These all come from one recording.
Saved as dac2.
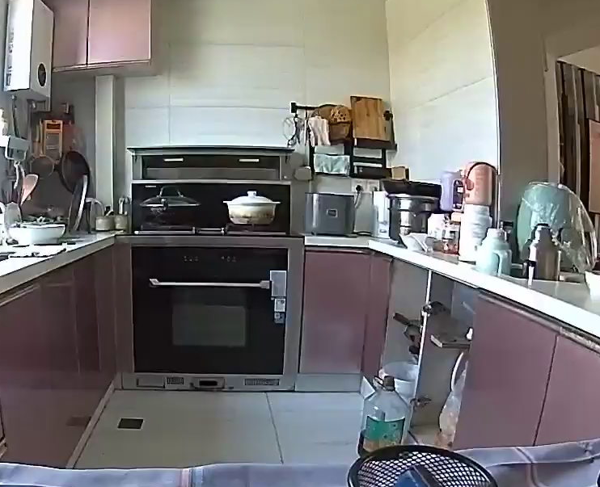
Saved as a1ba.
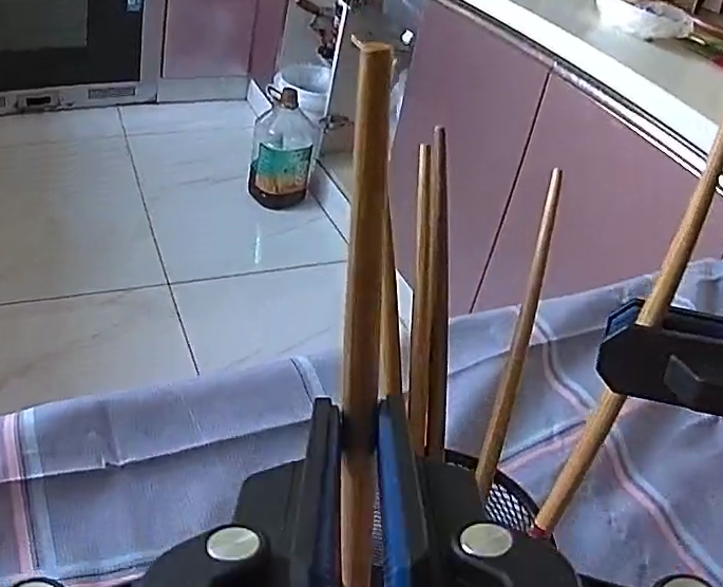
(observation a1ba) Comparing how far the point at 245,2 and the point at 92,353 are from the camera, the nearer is the point at 92,353.
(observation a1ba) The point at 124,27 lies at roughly 2.0 m from the camera.
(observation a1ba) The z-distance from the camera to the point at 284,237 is 1.8 m.
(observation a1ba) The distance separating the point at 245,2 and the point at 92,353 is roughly 1.4 m.
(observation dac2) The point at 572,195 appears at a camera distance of 1.6 m.
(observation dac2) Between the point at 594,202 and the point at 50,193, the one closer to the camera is the point at 50,193.
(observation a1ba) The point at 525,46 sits 1.0 m from the camera.
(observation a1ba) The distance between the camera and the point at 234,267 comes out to 1.6 m.
